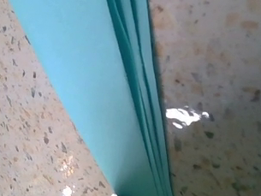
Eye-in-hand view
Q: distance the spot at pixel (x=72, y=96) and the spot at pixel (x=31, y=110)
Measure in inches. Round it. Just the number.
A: 1
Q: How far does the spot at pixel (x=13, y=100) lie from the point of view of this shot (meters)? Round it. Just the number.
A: 0.12
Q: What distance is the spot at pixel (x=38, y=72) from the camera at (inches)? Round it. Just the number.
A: 4
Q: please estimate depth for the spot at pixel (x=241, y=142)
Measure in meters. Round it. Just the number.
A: 0.06
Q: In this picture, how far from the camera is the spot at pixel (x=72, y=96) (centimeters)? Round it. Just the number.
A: 9
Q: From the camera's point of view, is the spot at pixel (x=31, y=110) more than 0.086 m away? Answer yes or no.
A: yes
